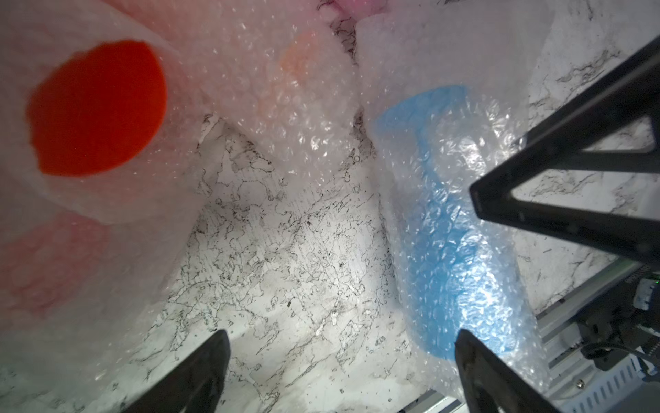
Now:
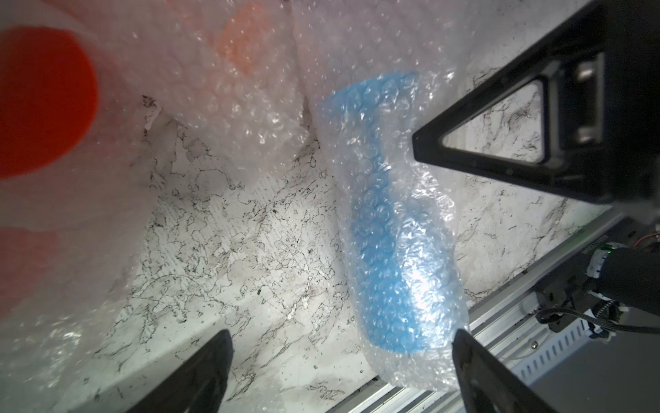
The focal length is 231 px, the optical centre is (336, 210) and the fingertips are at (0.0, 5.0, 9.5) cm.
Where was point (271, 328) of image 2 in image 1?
[298, 343]
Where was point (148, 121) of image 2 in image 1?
[202, 135]
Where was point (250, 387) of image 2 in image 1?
[274, 407]
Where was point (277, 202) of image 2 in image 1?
[312, 214]
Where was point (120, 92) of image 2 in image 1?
[185, 105]
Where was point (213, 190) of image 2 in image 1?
[253, 200]
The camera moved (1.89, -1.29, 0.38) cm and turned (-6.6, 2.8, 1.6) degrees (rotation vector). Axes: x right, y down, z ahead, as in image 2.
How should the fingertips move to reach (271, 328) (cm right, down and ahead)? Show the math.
Match in image 1: (298, 343)
Lens distortion: small
Without the rotation = (298, 343) rotated by (6.6, -2.8, -1.6) degrees = (292, 312)
Parallax in x = 292 - 271 = 21 px
Pixels from centre = 292 - 336 = -44 px
Depth = (focal length * move right - pixels from centre * move ahead) / parallax = (231 * 1.89 - (-44) * 0.38) / 21 = (436.59 - (-16.72)) / 21 = 453.31 / 21 = 21.6 cm
Right of the camera ~ -6.2 cm
Down from the camera ~ 10.3 cm
From the fingertips = (right, down, depth) - fingertips = (-6.2, 10.3, 21.6) - (0.0, 5.0, 9.5) = (-6.2, 5.3, 12.1) cm
Between the fingers? no
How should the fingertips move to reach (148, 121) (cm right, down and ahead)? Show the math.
Match in image 1: (202, 135)
Lens distortion: small
Without the rotation = (202, 135) rotated by (6.6, -2.8, -1.6) degrees = (177, 106)
Parallax in x = 177 - 148 = 29 px
Pixels from centre = 177 - 336 = -159 px
Depth = (focal length * move right - pixels from centre * move ahead) / parallax = (231 * 1.89 - (-159) * 0.38) / 29 = (436.59 - (-60.42)) / 29 = 497.01 / 29 = 17.1 cm
Right of the camera ~ -14.0 cm
Down from the camera ~ -6.2 cm
From the fingertips = (right, down, depth) - fingertips = (-14.0, -6.2, 17.1) - (0.0, 5.0, 9.5) = (-14.0, -11.2, 7.6) cm
Between the fingers? no
